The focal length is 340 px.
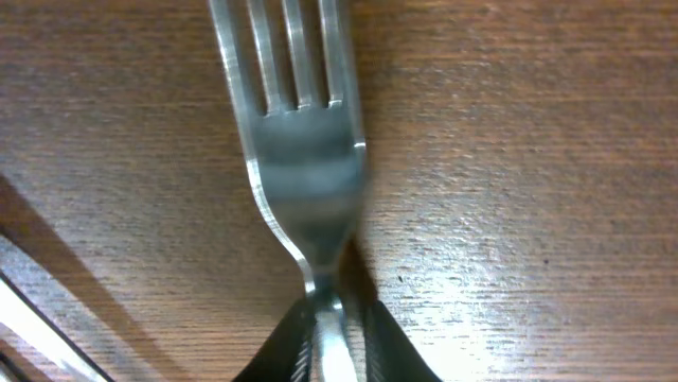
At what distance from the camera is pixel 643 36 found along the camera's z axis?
0.076 m

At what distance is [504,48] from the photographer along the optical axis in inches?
3.00

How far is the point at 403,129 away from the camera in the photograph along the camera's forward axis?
82 mm

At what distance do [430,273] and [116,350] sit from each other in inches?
3.74

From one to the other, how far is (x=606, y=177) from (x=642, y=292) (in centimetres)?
3.9

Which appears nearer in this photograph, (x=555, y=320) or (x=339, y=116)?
(x=339, y=116)

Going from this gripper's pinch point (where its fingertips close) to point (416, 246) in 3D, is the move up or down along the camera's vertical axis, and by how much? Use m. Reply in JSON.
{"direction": "up", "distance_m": 0.020}

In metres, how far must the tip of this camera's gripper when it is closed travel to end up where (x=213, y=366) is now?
0.042

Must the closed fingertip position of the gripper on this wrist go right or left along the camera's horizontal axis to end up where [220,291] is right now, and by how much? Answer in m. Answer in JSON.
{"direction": "left", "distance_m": 0.032}

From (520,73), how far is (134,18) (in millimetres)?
86

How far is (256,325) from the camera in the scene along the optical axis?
0.099 m

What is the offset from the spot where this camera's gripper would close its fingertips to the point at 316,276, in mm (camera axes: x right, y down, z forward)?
(-5, -12, -3)

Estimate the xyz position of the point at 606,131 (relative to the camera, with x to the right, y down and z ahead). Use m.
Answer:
(0.066, -0.014, 0.082)

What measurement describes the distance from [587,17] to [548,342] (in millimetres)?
89

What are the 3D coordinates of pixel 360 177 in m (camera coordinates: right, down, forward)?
(0.006, -0.003, 0.084)

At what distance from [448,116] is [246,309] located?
0.245ft

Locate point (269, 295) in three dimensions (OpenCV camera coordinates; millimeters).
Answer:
(-18, 29, 96)

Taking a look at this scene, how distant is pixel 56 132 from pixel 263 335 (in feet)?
0.245

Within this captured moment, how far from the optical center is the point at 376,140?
0.270 feet

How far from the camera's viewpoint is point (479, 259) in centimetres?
9.3

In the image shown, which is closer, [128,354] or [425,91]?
[425,91]

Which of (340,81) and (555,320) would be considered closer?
(340,81)

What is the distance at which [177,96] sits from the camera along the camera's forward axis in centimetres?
7.8

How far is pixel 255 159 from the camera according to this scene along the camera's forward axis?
8.2 cm

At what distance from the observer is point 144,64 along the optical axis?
0.076 metres
